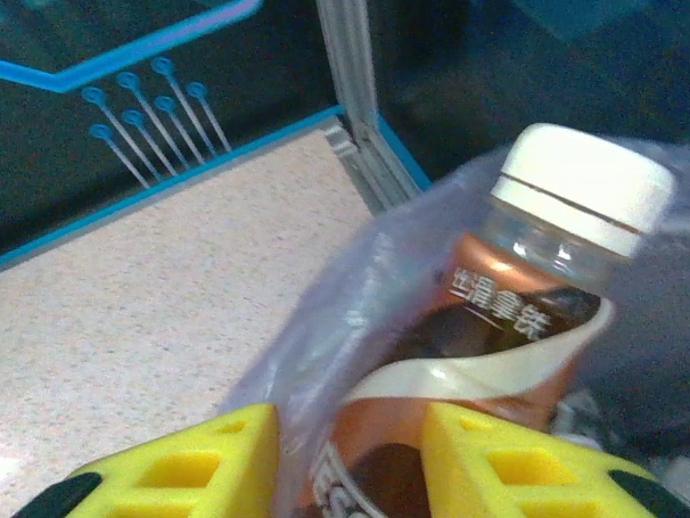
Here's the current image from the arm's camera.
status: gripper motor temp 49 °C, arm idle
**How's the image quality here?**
Grainy and a bit soft.

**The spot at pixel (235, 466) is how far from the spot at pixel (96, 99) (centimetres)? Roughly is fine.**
48 centimeters

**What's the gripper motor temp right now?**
The gripper motor is at 49 °C.

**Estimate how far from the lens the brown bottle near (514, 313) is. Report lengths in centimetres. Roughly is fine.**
9 centimeters

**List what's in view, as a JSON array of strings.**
["bottle", "plastic bag", "yellow gripper fingers", "speckled surface", "dark panels with blue trim"]

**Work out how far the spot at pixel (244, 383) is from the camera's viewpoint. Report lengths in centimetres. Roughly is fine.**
39 centimeters

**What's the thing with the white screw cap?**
It's a plastic drink bottle with a brown and cream label.

